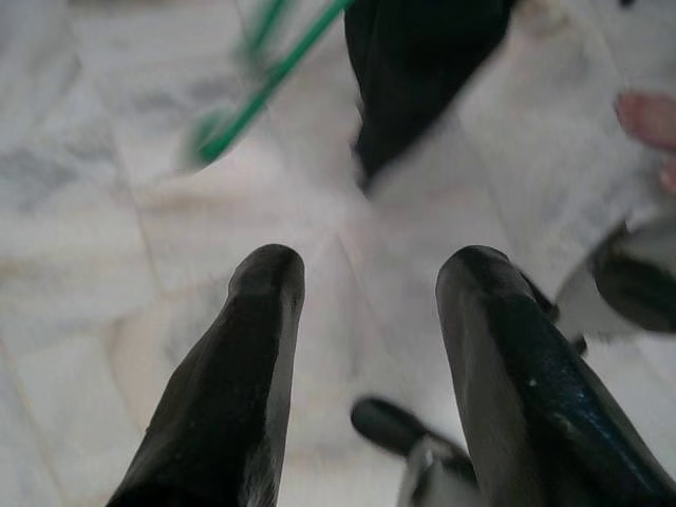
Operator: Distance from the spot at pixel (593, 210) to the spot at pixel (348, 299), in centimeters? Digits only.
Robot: 44.5
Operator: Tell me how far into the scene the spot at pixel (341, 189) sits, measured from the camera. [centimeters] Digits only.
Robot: 71.3
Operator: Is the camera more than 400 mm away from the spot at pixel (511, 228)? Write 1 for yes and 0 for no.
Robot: 1
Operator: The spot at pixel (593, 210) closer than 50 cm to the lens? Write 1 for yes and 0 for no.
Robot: 0
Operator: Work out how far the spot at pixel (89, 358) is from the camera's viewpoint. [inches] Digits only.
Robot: 26.2
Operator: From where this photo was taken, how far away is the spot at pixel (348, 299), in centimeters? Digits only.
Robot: 68.0
